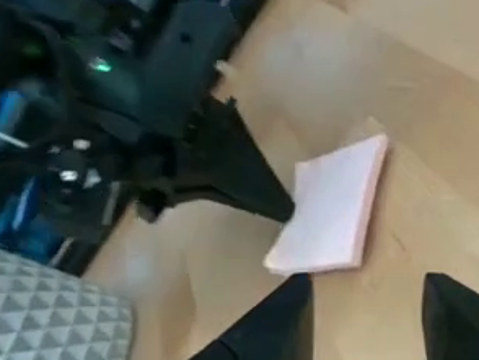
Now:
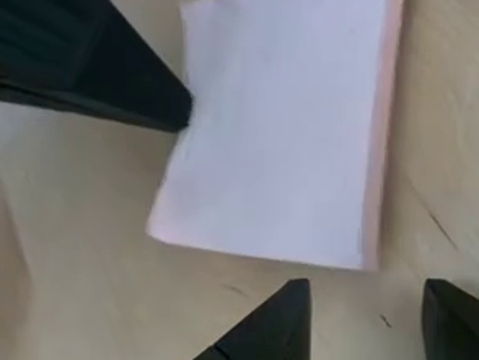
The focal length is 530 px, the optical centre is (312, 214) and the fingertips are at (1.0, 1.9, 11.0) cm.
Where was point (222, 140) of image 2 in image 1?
[308, 220]
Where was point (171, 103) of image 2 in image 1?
[285, 205]
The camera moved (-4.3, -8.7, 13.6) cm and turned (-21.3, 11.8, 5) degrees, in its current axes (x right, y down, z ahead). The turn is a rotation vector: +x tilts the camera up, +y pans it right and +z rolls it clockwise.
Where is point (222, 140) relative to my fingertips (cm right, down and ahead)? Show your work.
Match in image 1: (308, 220)
Lens distortion: small
Corrected for the turn = (308, 220) rotated by (21.3, -11.8, -5) degrees = (183, 17)
Parallax in y = 17 − 140 = -123 px
Pixels from centre = 17 − 214 = -197 px
Depth = (focal length × move down − pixels from centre × move ahead) ÷ parallax = (530 × (-8.7) − (-197) × 13.6) ÷ (-123) = (-4611 − (-2679.2)) ÷ (-123) = -1931.8 ÷ (-123) = 15.7 cm
Right of the camera = (x − centre x) × depth ÷ focal length = (222 − 312) × 15.7 ÷ 530 = -2.7 cm
Down from the camera = (y − centre y) × depth ÷ focal length = (140 − 214) × 15.7 ÷ 530 = -2.2 cm
From the fingertips = (right, down, depth) − fingertips = (-2.7, -2.2, 15.7) − (1.0, 1.9, 11.0) = (-3.7, -4.1, 4.7) cm
Between the fingers? no
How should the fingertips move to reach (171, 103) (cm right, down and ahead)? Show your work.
Match in image 1: (285, 205)
Lens distortion: small
Corrected for the turn = (285, 205) rotated by (21.3, -11.8, -5) degrees = (155, 0)
Parallax in y = 0 − 103 = -103 px
Pixels from centre = 0 − 214 = -214 px
Depth = (focal length × move down − pixels from centre × move ahead) ÷ parallax = (530 × (-8.7) − (-214) × 13.6) ÷ (-103) = (-4611 − (-2910.4)) ÷ (-103) = -1700.6 ÷ (-103) = 16.5 cm
Right of the camera = (x − centre x) × depth ÷ focal length = (171 − 312) × 16.5 ÷ 530 = -4.4 cm
Down from the camera = (y − centre y) × depth ÷ focal length = (103 − 214) × 16.5 ÷ 530 = -3.5 cm
From the fingertips = (right, down, depth) − fingertips = (-4.4, -3.5, 16.5) − (1.0, 1.9, 11.0) = (-5.4, -5.4, 5.5) cm
Between the fingers? no
